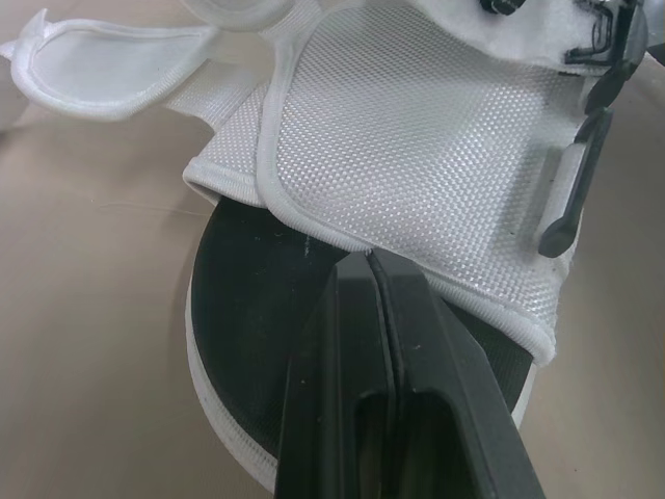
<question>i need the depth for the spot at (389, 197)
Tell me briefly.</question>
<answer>About 10.3 cm.</answer>
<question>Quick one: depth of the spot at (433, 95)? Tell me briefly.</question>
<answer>11.8 cm or so.</answer>
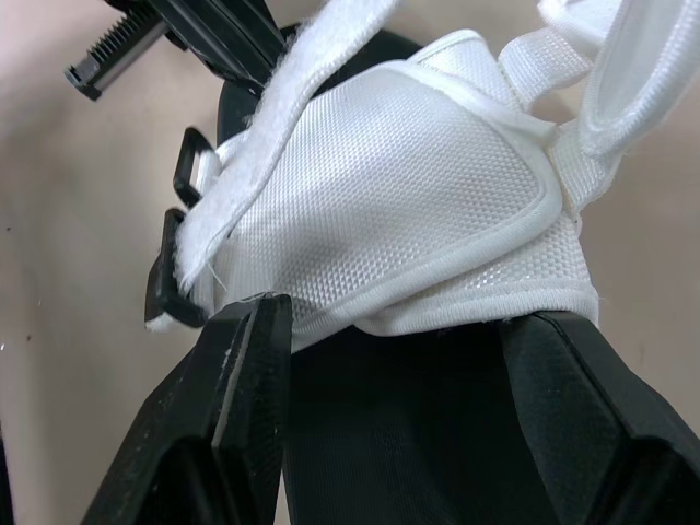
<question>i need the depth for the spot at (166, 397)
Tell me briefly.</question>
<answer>About 6.1 cm.</answer>
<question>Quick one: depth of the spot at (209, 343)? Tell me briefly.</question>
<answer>7.0 cm or so.</answer>
